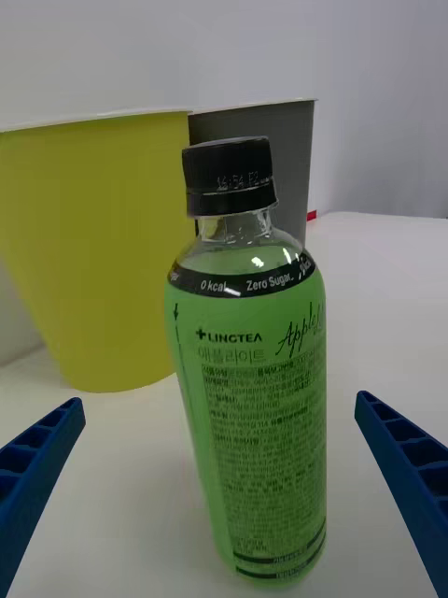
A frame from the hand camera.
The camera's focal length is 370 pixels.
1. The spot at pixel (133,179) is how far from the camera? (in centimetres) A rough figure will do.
~26 cm
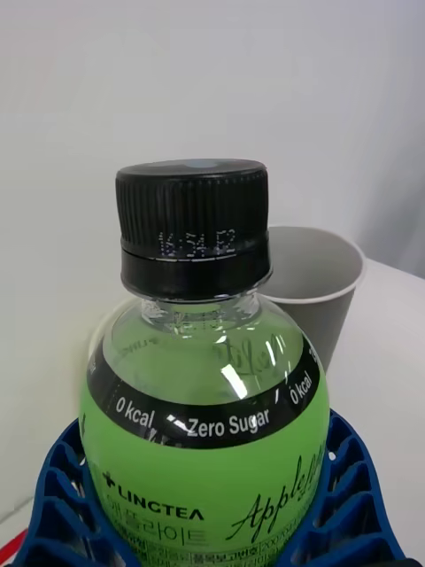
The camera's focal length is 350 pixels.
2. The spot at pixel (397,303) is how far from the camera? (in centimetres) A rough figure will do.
~75 cm
